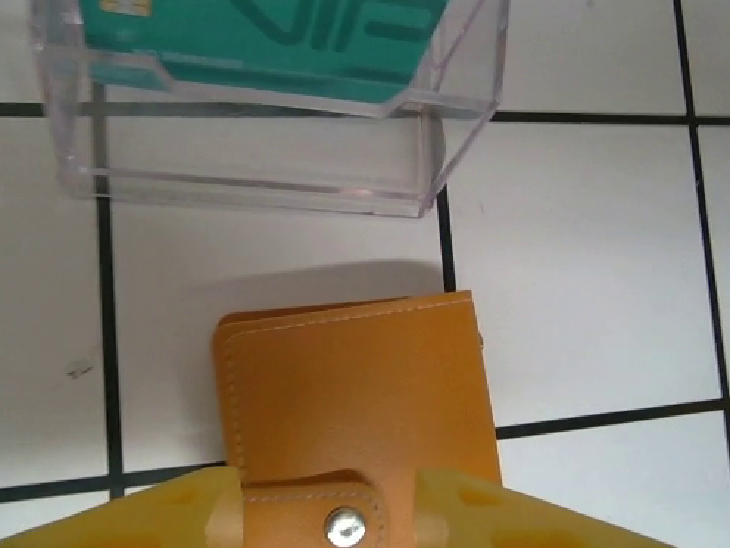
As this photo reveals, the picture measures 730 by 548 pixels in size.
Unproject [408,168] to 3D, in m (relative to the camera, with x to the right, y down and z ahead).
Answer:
(0.013, -0.032, 0.179)

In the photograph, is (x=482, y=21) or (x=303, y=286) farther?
(x=482, y=21)

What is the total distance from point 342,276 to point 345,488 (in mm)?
59

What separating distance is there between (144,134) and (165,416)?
0.252 ft

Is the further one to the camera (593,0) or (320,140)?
(593,0)

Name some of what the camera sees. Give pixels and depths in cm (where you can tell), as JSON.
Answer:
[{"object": "teal card", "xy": [278, 6], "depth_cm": 13.6}, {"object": "clear acrylic rack", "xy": [264, 146]}]

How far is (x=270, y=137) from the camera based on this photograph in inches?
6.58

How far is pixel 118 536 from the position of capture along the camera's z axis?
2.70 inches

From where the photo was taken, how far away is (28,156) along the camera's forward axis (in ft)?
0.485

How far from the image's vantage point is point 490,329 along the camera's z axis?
18.4 centimetres

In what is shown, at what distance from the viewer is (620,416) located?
0.196 meters

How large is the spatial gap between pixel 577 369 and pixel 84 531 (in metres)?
0.161

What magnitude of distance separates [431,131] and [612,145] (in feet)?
0.220

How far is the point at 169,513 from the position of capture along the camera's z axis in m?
0.072

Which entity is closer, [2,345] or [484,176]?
[2,345]

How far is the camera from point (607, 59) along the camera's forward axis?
207 millimetres

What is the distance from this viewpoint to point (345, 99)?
0.542 feet

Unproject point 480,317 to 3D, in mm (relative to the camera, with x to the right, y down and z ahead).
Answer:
(35, 13, 183)
